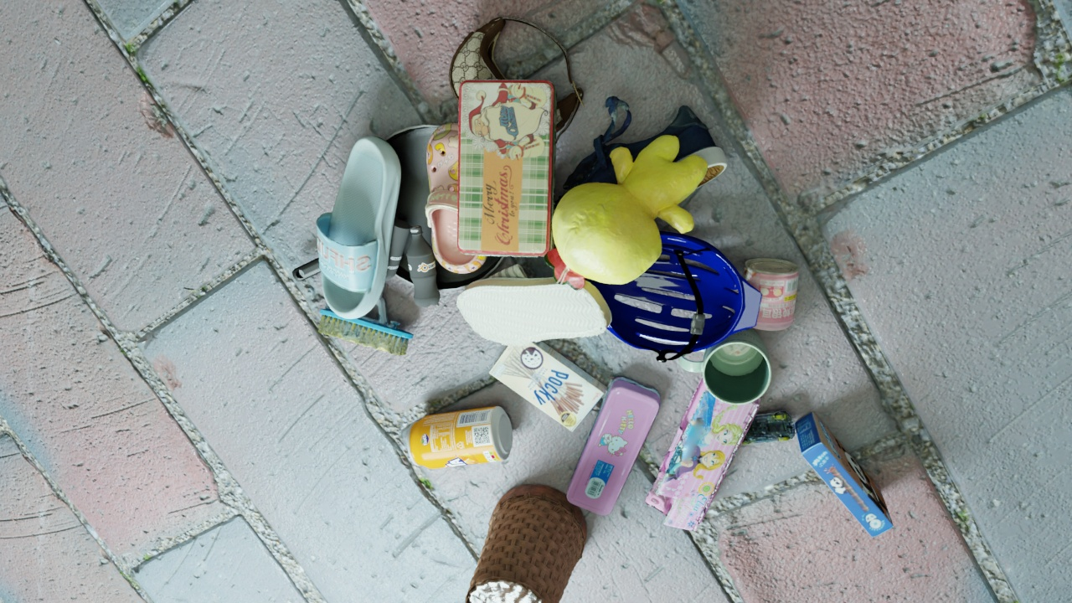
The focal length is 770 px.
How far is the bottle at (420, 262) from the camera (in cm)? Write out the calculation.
Opposite edges: (414, 227), (429, 306)
True size across the view ≈ 10.8 cm
Size in the image = √((429 − 414)² + (306 − 227)²) = 80 px
Depth = focal length × true size ÷ size in the image = 770 × 10.8 ÷ 80 = 104.0 cm
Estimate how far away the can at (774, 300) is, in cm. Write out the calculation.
Opposite edges: (771, 258), (771, 331)
True size across the view ≈ 9.1 cm
Size in the image = 331 − 258 = 73 px
Depth = focal length × true size ÷ size in the image = 770 × 9.1 ÷ 73 = 96.0 cm
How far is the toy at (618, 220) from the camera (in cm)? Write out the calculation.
Opposite edges: (560, 280), (697, 155)
True size across the view ≈ 20.6 cm
Size in the image = √((697 − 560)² + (280 − 155)²) = 185 px
Depth = focal length × true size ÷ size in the image = 770 × 20.6 ÷ 185 = 85.7 cm
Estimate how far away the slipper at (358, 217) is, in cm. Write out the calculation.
Opposite edges: (368, 136), (341, 317)
True size across the view ≈ 24.0 cm
Size in the image = √((368 − 341)² + (317 − 136)²) = 183 px
Depth = focal length × true size ÷ size in the image = 770 × 24.0 ÷ 183 = 101.0 cm
